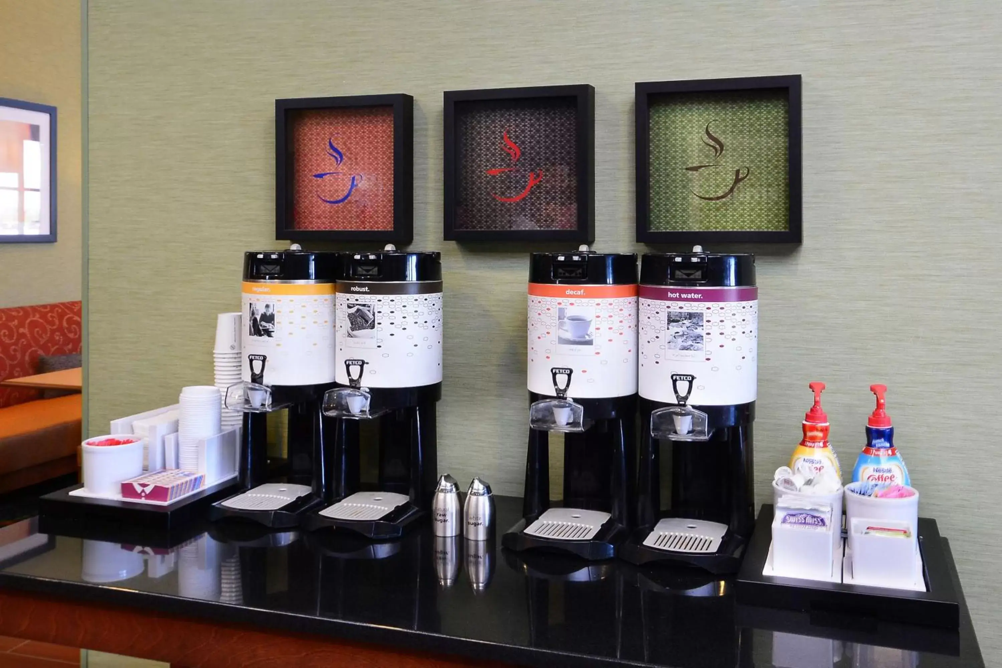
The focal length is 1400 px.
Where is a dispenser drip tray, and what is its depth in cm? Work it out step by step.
Pixel: (267, 497)
Edges: (220, 505), (312, 489)
Size in pixels = sqrt((312 - 220)^2 + (505 - 489)^2) = 93 px
True size: about 19.6 cm
Distance = focal length * true size / size in pixels = 1400 * 19.6 / 93 = 295.1 cm
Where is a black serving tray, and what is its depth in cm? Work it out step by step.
Pixel: (855, 596)
Edges: (738, 576), (959, 596)
Size in pixels = sqrt((959 - 738)^2 + (596 - 576)^2) = 222 px
True size: about 38.0 cm
Distance = focal length * true size / size in pixels = 1400 * 38.0 / 222 = 239.6 cm
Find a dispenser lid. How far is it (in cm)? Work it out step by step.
Pixel: (697, 270)
Edges: (640, 269), (754, 271)
Size in pixels = sqrt((754 - 640)^2 + (271 - 269)^2) = 114 px
True size: about 21.2 cm
Distance = focal length * true size / size in pixels = 1400 * 21.2 / 114 = 260.4 cm
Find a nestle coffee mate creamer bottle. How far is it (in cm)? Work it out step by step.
Pixel: (816, 439)
Edges: (815, 382), (817, 475)
Size in pixels = sqrt((817 - 815)^2 + (475 - 382)^2) = 93 px
True size: about 17.4 cm
Distance = focal length * true size / size in pixels = 1400 * 17.4 / 93 = 261.9 cm
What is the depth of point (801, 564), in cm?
243.9
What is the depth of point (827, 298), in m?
2.847
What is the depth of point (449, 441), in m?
3.159
